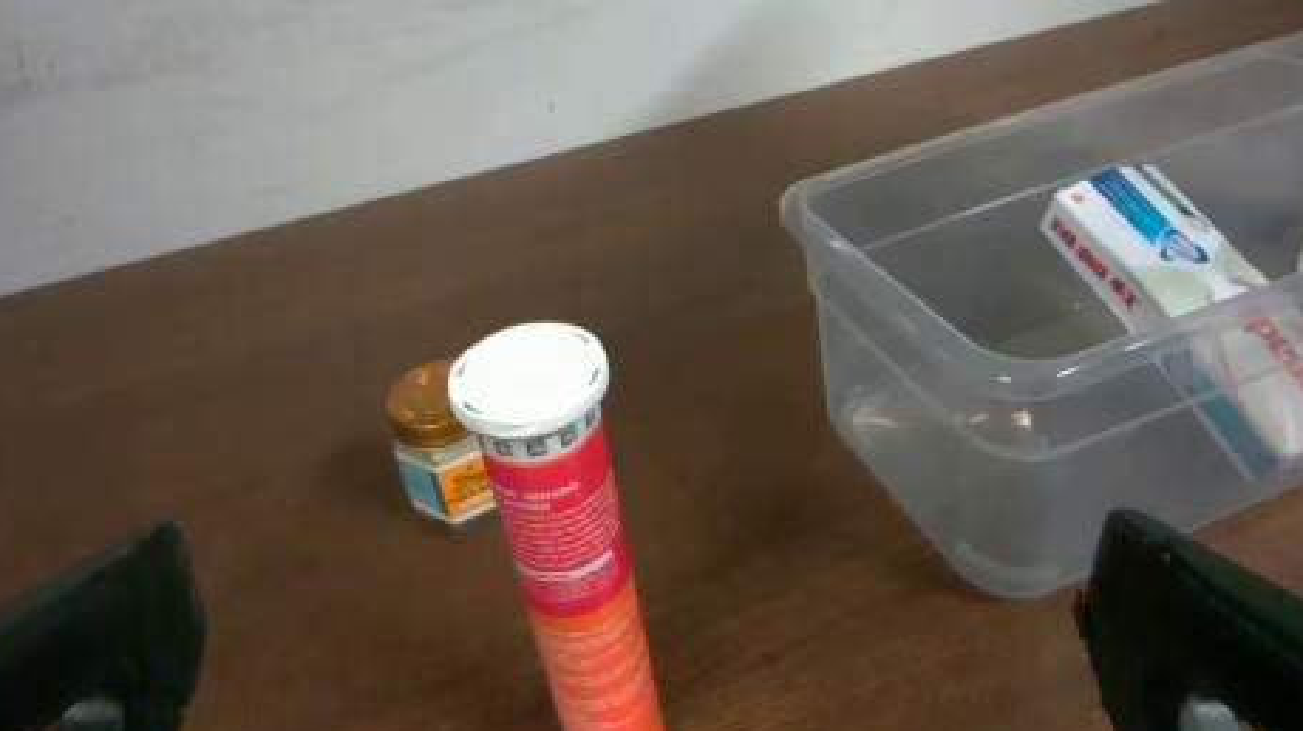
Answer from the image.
Horizontal move in the image needed to bring the container at <1018, 420> to the small gold-lidded jar: left.
To reach the white cap at <525, 381>, the container at <1018, 420> would have to move horizontally in the image, toward the left.
toward the white cap at <525, 381>, the camera-relative depth direction for the small gold-lidded jar: closer
